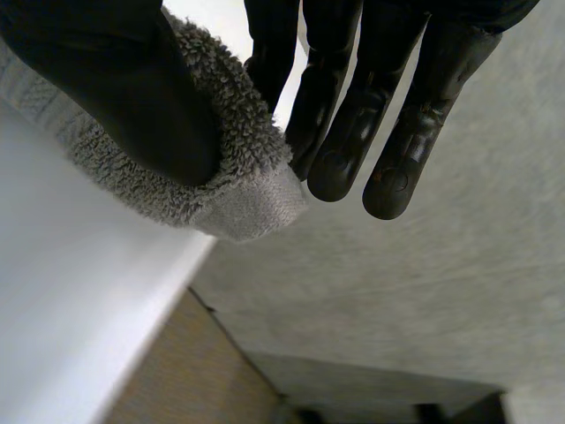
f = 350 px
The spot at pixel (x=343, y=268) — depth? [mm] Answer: It's 887 mm away.
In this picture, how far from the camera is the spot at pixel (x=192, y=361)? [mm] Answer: The depth is 1091 mm.
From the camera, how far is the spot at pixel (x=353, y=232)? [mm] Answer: Depth: 810 mm.
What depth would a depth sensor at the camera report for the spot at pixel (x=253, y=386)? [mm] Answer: It's 1325 mm away.
